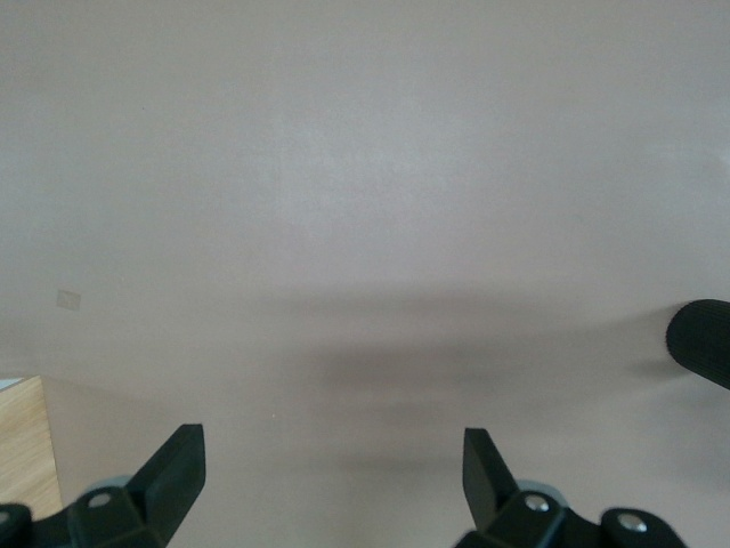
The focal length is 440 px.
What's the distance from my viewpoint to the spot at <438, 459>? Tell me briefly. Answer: Looks like 583 millimetres.
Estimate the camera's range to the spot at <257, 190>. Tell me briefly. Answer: Approximately 543 millimetres.
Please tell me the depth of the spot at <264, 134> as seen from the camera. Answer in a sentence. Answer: I'd estimate 535 millimetres.
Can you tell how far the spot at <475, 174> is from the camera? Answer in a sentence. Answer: Its depth is about 537 millimetres.
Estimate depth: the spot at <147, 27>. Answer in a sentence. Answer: Its depth is about 521 millimetres.
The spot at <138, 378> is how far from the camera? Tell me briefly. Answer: Somewhere near 575 millimetres.
